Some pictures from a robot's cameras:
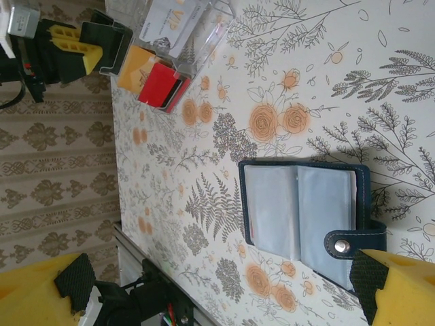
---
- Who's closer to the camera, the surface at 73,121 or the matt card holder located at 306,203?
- the matt card holder located at 306,203
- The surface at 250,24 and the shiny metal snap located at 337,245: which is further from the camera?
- the surface at 250,24
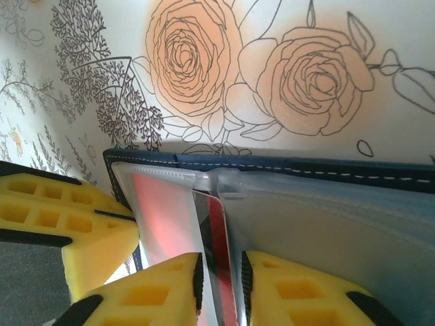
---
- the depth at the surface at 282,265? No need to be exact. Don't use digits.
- eight centimetres
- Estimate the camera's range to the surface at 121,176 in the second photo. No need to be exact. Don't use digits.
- thirteen centimetres
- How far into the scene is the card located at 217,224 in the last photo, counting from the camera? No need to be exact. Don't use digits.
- nine centimetres
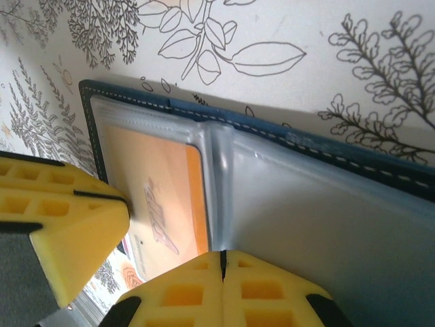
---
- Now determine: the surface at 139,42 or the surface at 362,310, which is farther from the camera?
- the surface at 139,42
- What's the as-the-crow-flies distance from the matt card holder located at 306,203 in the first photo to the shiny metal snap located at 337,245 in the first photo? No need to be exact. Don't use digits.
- six centimetres
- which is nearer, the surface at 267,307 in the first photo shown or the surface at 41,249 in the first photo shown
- the surface at 267,307 in the first photo shown
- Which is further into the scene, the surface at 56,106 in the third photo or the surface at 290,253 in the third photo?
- the surface at 56,106 in the third photo
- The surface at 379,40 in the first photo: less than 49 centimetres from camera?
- yes
